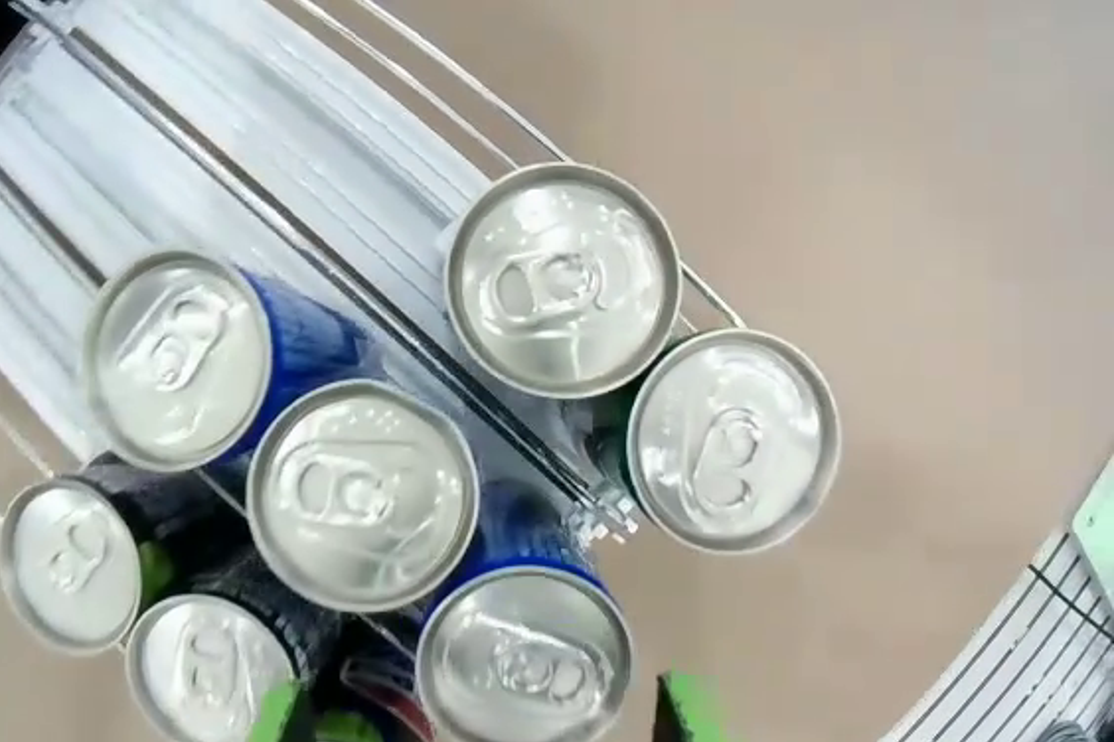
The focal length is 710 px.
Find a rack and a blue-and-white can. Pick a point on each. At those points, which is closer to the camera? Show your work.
Rack: at (247, 129), depth ≈ 26.9 cm
Blue-and-white can: at (524, 652), depth ≈ 16.1 cm
Depths: 16.1 < 26.9
Closer: blue-and-white can
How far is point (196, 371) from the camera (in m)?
0.153
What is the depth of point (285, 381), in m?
0.161
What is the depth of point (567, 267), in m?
0.150
